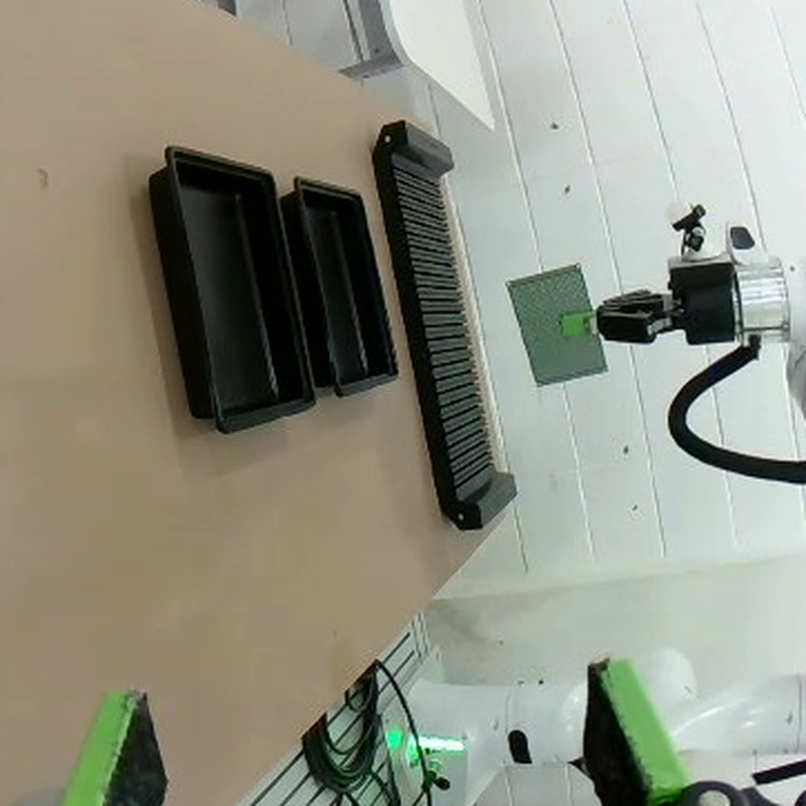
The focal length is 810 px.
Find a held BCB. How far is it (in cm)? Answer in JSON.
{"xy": [553, 326], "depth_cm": 80.6}
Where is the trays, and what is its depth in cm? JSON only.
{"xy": [230, 286], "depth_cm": 57.9}
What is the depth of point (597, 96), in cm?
187.0
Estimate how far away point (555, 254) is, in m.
2.006
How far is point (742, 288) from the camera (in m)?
0.714
